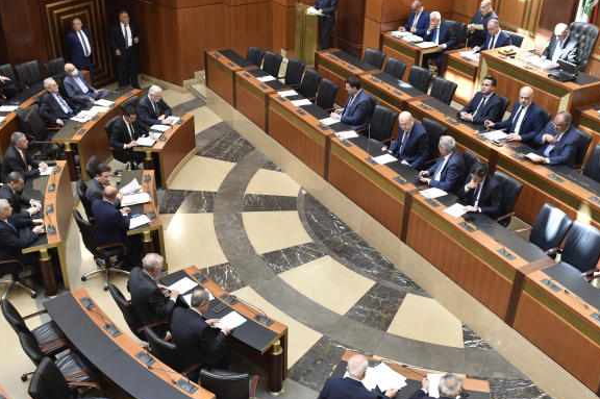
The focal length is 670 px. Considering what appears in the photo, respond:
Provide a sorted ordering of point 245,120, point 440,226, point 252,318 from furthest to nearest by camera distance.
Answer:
point 245,120 → point 440,226 → point 252,318

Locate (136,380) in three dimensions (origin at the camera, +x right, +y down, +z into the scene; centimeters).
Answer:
(-144, 160, 579)

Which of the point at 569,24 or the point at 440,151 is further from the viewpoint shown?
the point at 569,24

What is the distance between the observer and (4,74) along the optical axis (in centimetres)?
1204

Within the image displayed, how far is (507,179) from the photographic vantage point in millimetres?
8156

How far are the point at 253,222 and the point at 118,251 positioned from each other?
2209mm

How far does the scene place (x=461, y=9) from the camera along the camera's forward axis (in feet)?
49.1

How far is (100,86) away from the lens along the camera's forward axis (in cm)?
1450

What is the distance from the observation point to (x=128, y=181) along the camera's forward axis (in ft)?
29.9

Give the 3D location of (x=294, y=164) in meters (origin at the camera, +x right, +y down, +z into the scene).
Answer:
(-0.10, -0.57, 10.85)

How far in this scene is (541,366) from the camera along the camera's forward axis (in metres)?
6.95

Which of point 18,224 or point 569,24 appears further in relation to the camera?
point 569,24

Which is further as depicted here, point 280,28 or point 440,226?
point 280,28

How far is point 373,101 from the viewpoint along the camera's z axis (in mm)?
10420

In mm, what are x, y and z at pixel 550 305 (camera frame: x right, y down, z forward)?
(2508, 1068, 6731)

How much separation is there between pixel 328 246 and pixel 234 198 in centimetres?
190

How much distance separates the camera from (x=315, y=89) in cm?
1170

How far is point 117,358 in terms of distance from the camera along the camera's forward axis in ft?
19.8

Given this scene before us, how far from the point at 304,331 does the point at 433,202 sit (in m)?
2.21

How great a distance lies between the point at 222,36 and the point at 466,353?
30.9 ft

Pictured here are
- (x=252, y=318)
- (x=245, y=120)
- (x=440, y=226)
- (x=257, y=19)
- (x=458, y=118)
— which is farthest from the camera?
(x=257, y=19)

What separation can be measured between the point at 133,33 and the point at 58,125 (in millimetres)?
3781

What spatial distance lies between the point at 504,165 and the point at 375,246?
2142 mm
